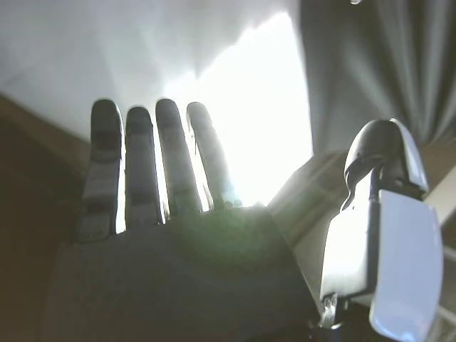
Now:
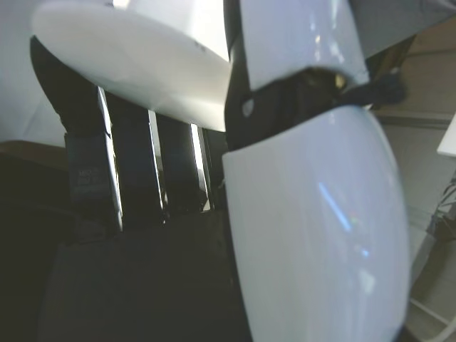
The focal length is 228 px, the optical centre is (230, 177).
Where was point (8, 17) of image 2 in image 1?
[22, 0]
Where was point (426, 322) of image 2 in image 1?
out of view
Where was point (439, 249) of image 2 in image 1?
out of view
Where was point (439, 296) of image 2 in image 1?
out of view
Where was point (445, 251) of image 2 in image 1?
out of view
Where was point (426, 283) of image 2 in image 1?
out of view
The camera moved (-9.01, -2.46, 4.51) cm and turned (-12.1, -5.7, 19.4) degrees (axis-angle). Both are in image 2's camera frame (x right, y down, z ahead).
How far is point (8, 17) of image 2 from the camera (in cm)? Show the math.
Match in image 1: (22, 0)
Lens distortion: too large to triangulate
Depth by eye ≈ 21.0 cm
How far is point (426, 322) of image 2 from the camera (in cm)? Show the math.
Match in image 1: out of view, so can't triangulate
Depth by eye ≈ 111.8 cm
